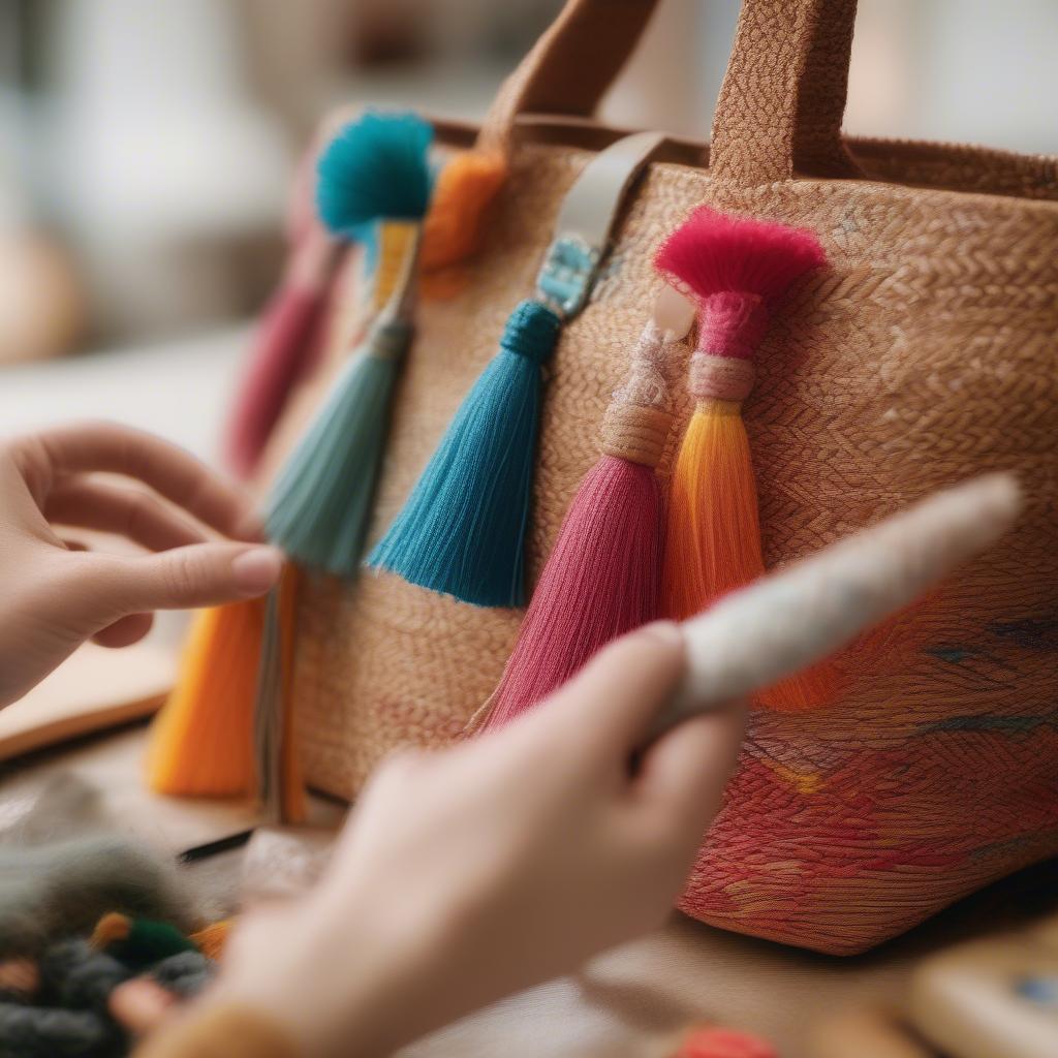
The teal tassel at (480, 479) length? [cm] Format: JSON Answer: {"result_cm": 9.6}
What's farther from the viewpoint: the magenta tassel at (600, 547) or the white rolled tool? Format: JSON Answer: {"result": "magenta tassel"}
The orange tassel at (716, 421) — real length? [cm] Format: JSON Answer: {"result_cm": 14.1}
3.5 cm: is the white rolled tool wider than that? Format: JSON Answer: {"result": false}
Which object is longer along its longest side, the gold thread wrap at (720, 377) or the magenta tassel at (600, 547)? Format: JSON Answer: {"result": "magenta tassel"}
